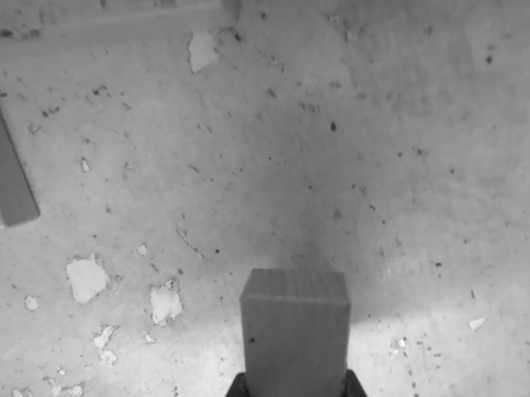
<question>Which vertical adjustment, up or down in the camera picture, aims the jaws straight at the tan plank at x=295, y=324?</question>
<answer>up</answer>
